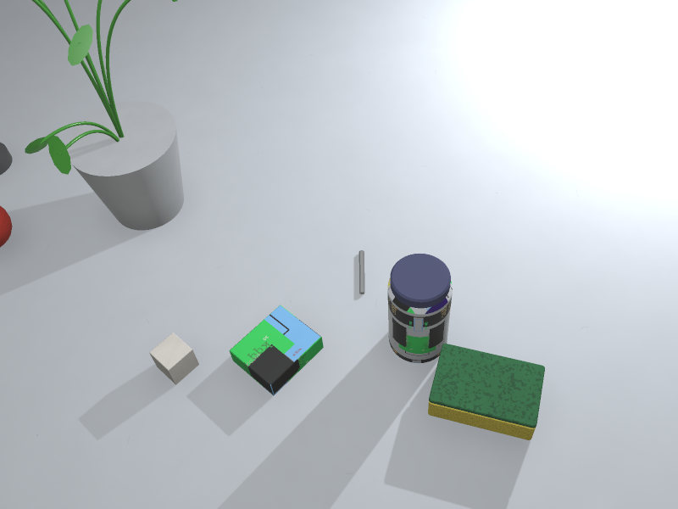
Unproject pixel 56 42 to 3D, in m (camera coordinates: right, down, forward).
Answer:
(-0.512, -0.383, 1.254)

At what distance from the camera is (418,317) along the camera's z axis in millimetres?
720

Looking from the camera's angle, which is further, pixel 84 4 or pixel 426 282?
pixel 84 4

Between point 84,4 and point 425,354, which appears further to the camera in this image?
point 84,4

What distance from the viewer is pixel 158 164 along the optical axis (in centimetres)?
86.5

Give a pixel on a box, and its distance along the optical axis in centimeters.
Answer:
[276, 349], 79.6 centimeters

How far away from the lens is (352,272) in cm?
88.9

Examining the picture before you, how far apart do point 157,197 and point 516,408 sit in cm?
52.0

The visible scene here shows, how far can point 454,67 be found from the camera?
1.132m

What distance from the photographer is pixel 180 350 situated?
0.793 metres

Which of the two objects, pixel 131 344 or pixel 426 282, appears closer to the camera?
pixel 426 282

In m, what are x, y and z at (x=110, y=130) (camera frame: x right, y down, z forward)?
(-0.296, -0.161, 0.898)

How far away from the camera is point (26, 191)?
40.23 inches

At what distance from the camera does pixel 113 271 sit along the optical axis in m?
0.916

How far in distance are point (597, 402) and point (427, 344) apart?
0.195m

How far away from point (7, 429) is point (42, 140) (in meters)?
0.330

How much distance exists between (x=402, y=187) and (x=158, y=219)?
342mm

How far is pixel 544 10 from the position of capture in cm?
121.3
